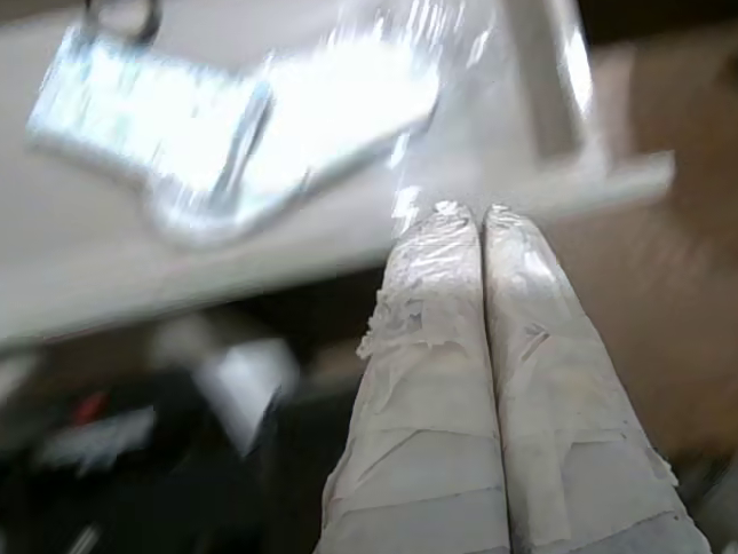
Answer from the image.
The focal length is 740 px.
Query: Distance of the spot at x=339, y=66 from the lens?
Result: Approximately 63.3 cm.
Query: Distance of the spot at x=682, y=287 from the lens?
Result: Approximately 108.6 cm.
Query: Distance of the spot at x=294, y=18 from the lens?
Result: Approximately 67.1 cm.
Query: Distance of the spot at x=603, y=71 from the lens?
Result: Approximately 105.7 cm.
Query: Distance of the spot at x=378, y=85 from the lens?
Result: Approximately 63.3 cm.
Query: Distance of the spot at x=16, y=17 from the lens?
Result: Approximately 67.6 cm.
